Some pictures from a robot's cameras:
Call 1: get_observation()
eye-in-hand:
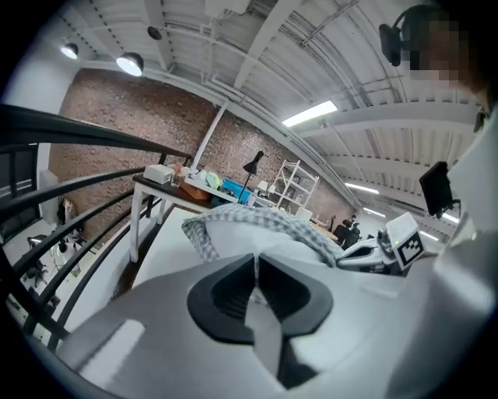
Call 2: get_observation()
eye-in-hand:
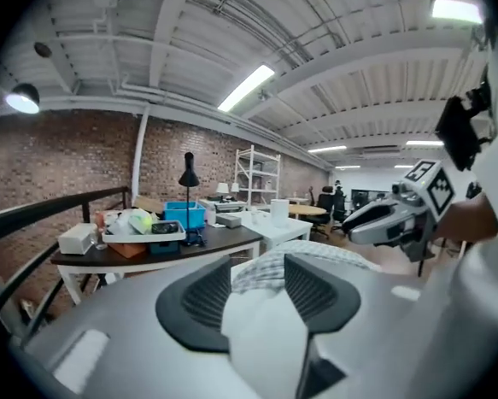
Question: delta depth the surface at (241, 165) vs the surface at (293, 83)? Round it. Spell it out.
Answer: one hundred eighty-four centimetres

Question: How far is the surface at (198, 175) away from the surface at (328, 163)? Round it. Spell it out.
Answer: five hundred forty-one centimetres

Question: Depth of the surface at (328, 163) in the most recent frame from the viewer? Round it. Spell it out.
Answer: five hundred fourteen centimetres

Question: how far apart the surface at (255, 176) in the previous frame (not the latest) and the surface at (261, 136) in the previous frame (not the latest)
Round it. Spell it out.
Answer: one hundred nine centimetres

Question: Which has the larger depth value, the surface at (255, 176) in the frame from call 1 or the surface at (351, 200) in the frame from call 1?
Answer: the surface at (351, 200) in the frame from call 1

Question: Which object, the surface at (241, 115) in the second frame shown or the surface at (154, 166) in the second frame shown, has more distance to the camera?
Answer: the surface at (241, 115) in the second frame shown

